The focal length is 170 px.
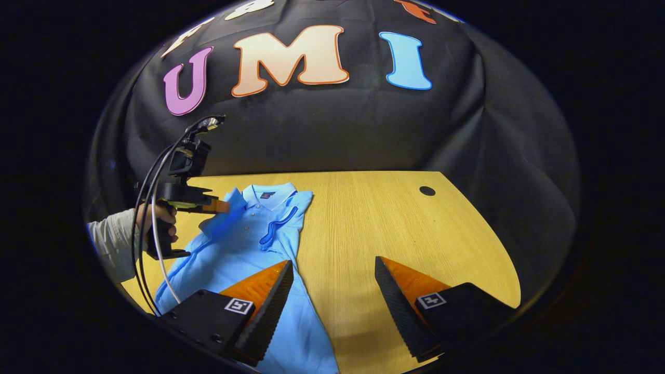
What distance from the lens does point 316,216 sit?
1.282 feet

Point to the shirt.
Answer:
(244, 244)

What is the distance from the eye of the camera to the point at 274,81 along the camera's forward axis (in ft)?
1.173

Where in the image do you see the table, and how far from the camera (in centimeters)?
[363,218], 38.1 centimeters

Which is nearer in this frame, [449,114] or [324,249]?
[324,249]

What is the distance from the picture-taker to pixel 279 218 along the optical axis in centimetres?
36.5

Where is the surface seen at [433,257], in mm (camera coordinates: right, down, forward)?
(205, 153, 266)

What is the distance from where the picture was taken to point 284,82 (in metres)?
0.363

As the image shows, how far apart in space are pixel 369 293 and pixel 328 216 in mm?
222

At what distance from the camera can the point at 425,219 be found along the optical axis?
0.361 metres

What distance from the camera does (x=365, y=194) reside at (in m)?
0.468

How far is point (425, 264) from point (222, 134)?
721 mm

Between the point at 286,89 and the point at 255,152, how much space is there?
26.9cm

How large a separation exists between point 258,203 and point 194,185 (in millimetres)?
410

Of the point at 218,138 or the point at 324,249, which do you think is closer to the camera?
the point at 324,249

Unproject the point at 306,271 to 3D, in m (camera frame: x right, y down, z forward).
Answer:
(-0.048, 0.164, 0.263)

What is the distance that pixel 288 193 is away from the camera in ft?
1.522

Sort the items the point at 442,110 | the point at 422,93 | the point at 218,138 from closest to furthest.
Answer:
the point at 422,93, the point at 442,110, the point at 218,138

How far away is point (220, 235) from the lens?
31.8cm
